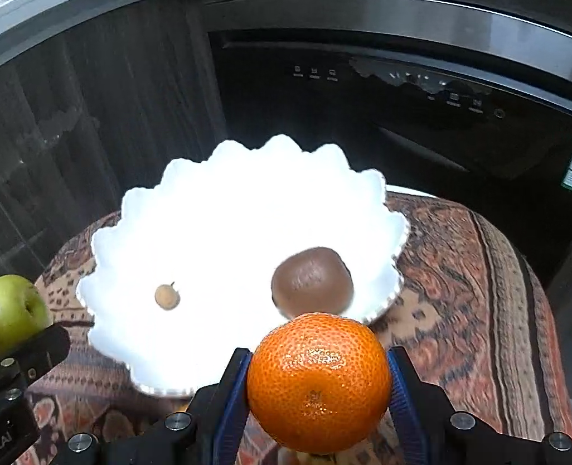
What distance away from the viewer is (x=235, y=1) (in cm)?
42.1

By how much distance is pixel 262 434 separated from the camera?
22.0 centimetres

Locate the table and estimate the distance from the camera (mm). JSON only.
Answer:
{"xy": [470, 305], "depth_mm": 268}

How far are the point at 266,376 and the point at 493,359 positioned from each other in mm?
226

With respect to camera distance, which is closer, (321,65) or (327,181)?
(327,181)

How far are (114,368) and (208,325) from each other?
0.102 m

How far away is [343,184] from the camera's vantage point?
0.332m

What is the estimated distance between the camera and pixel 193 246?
0.354 m

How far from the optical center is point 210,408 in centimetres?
7.8

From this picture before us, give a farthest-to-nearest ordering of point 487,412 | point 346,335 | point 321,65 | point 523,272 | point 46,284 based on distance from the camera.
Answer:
point 321,65, point 46,284, point 523,272, point 487,412, point 346,335

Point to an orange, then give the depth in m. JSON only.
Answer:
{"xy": [319, 383], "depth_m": 0.088}

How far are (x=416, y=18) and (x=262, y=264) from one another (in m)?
0.312

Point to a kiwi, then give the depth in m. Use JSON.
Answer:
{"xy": [311, 280], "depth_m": 0.253}

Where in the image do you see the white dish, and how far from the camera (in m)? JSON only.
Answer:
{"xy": [224, 211], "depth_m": 0.374}

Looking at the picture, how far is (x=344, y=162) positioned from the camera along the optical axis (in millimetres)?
333

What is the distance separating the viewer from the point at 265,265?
0.329m

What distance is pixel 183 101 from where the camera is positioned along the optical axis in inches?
22.27

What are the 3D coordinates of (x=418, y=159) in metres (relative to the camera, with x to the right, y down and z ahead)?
(0.175, -0.101, 0.431)

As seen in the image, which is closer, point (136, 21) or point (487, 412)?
point (487, 412)

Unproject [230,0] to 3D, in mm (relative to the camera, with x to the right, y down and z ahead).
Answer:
(-91, -350, 428)
